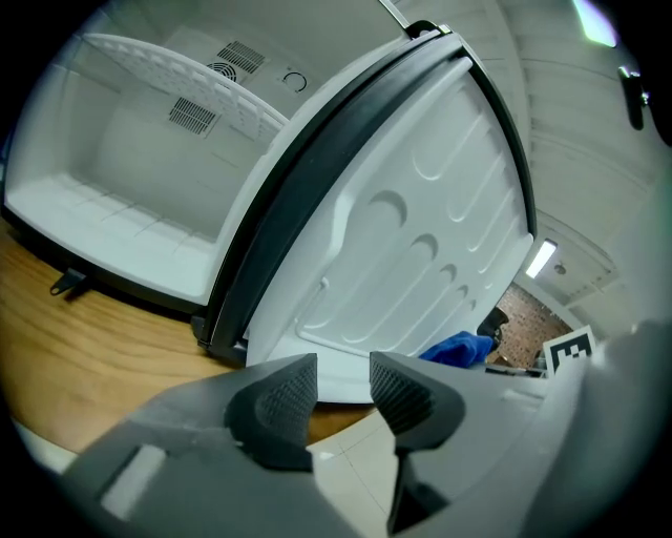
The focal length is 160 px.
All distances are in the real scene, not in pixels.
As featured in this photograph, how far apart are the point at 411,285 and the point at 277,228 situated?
14.6 cm

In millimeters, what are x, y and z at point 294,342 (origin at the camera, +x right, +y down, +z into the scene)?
(-50, 73, 156)

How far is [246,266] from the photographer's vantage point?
10.5cm

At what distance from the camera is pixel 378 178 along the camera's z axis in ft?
0.363

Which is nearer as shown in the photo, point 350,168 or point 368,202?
point 350,168

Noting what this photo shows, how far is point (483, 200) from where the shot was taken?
0.147 m

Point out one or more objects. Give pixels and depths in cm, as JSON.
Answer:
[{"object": "door", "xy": [421, 230], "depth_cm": 14.2}]

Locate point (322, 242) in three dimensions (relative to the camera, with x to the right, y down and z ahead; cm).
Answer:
(-0.9, -1.5, 7.7)

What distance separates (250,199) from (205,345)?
156 millimetres

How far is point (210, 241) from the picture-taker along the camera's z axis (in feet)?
0.758

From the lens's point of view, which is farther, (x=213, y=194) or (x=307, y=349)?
(x=213, y=194)

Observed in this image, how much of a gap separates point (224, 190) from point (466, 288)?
0.464 metres

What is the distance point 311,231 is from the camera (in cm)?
9.9

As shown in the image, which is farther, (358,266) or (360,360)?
(360,360)

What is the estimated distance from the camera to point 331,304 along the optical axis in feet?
0.498

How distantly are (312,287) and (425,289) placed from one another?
0.519ft

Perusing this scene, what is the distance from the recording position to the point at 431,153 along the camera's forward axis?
0.111m

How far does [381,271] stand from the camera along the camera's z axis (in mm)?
150
